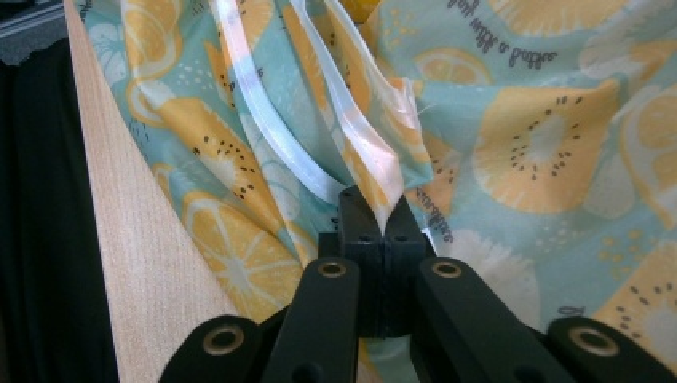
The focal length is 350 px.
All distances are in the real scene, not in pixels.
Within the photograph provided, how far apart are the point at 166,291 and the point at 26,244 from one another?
138 mm

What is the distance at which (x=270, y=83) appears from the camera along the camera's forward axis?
10.1cm

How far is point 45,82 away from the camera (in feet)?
0.73

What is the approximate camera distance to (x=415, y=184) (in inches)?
3.71

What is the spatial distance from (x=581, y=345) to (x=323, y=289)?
0.04 m

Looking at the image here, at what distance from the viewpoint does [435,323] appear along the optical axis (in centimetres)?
6.0

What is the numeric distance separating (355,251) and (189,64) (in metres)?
0.09

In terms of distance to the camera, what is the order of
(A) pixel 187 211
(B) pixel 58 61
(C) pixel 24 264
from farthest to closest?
(B) pixel 58 61
(C) pixel 24 264
(A) pixel 187 211

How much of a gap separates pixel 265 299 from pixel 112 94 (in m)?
0.11

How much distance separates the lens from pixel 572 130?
3.83 inches

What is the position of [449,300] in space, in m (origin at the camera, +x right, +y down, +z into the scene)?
(0.019, 0.019, 0.060)

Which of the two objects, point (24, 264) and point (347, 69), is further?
point (24, 264)

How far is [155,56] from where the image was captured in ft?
0.37

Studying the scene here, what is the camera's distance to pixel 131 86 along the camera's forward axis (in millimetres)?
111

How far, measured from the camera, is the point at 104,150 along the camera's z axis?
13.2cm

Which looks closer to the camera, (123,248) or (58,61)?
(123,248)

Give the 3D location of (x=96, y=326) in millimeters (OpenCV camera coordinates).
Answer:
(-124, 70, 177)
